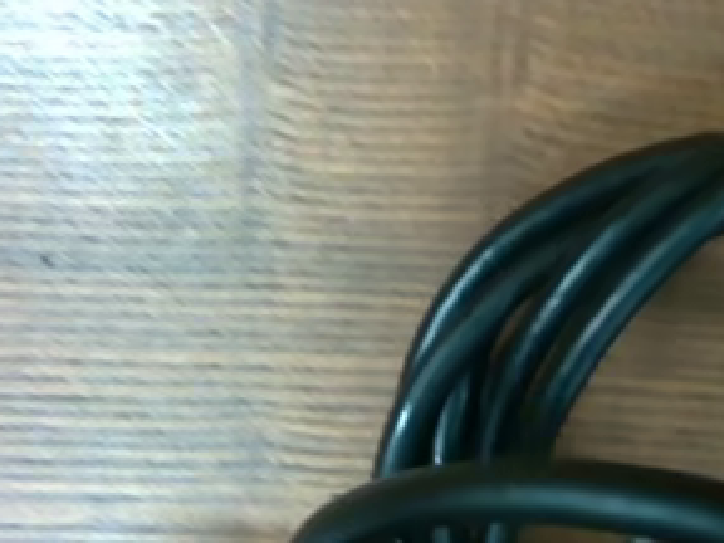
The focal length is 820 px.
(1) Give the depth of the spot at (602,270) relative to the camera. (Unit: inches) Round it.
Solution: around 4 in
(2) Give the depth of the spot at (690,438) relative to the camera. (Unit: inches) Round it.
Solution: around 5 in
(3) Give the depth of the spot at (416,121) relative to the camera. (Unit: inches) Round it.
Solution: around 5 in
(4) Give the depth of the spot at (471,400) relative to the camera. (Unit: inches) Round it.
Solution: around 4 in
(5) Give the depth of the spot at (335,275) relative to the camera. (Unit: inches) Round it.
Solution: around 5 in
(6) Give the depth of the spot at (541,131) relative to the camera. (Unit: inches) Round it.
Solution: around 5 in
